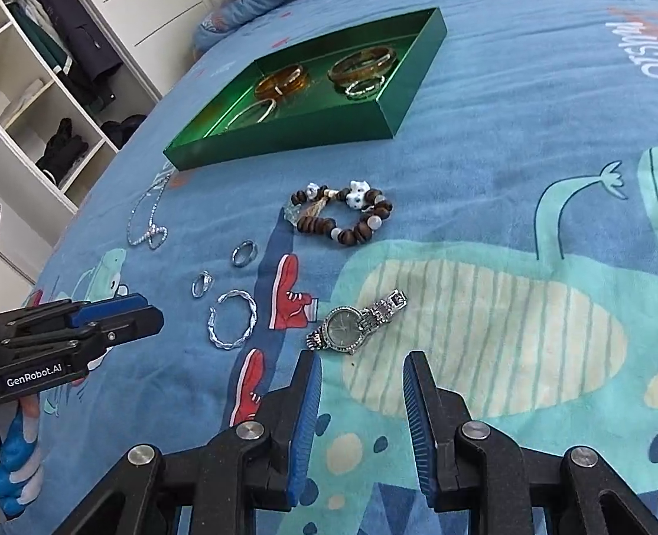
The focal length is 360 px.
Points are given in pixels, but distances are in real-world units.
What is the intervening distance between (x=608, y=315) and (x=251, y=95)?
0.50 m

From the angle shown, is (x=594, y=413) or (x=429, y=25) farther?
(x=429, y=25)

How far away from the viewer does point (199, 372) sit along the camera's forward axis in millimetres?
217

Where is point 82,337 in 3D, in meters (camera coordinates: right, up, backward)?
(-0.135, -0.038, -0.162)

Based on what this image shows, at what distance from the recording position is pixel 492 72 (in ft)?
0.82

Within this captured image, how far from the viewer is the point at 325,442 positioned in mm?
155

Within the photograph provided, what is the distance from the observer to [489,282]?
0.510ft

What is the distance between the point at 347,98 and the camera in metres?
0.33

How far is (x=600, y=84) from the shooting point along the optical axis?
0.18 m

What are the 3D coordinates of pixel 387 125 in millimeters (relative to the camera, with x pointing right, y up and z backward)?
(41, 102, -244)

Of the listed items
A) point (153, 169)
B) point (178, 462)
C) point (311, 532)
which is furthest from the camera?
point (153, 169)

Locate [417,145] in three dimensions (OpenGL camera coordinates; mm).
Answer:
(60, 84, -234)

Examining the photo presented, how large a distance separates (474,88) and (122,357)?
14.60 inches

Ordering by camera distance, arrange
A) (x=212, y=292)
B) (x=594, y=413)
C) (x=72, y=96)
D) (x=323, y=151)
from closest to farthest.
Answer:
(x=594, y=413)
(x=212, y=292)
(x=323, y=151)
(x=72, y=96)

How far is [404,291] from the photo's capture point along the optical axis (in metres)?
0.18

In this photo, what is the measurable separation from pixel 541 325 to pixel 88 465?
352mm

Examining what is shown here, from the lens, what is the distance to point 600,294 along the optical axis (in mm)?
124

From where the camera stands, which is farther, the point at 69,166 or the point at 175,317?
the point at 69,166

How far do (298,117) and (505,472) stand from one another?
0.27 m

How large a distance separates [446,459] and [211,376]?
0.17 metres

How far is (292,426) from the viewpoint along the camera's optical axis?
8.3 centimetres

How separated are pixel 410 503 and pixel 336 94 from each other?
1.135 feet

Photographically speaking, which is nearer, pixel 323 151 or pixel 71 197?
pixel 323 151
